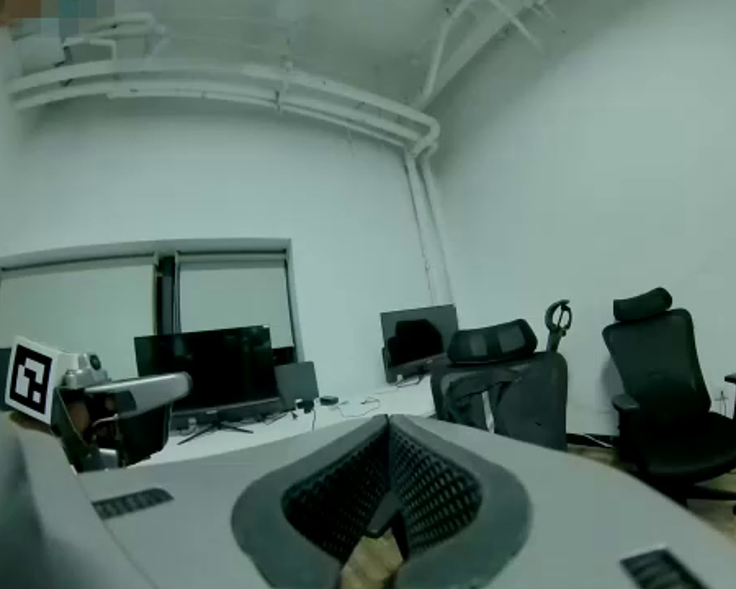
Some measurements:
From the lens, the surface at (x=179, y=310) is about 1.39 metres away.
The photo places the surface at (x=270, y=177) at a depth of 1.66 metres.
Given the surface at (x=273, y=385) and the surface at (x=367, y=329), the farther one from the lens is the surface at (x=367, y=329).
